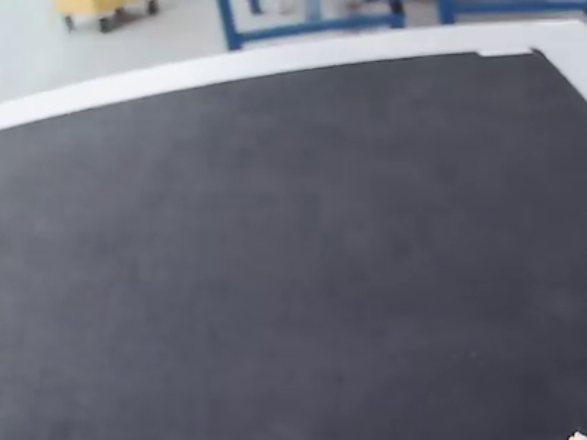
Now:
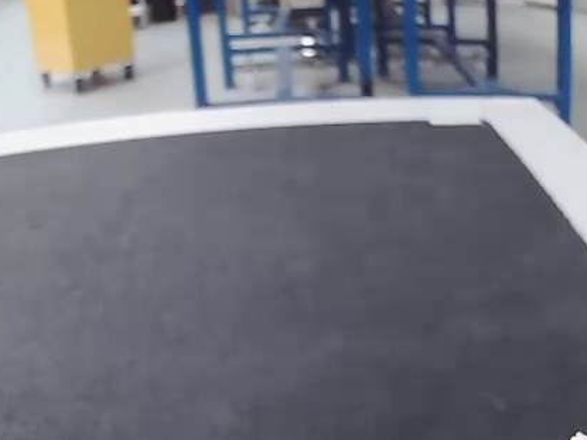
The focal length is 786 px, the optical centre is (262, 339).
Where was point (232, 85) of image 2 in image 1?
[259, 11]
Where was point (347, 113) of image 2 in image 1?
[388, 47]
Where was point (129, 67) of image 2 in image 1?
[152, 1]
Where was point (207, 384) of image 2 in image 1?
[265, 399]
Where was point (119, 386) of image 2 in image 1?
[167, 408]
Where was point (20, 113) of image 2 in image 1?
[45, 59]
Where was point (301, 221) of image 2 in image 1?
[352, 182]
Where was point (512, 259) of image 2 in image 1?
[585, 218]
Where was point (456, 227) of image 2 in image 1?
[520, 180]
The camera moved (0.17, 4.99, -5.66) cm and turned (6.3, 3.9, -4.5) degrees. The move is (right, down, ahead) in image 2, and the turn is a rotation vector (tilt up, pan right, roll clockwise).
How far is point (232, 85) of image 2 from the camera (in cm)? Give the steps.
Same point in image 1: (259, 11)
Lens distortion: too large to triangulate
Estimated depth: about 341.8 cm
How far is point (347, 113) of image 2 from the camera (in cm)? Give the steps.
Same point in image 1: (388, 47)
Lens distortion: too large to triangulate
Estimated depth: about 96.7 cm
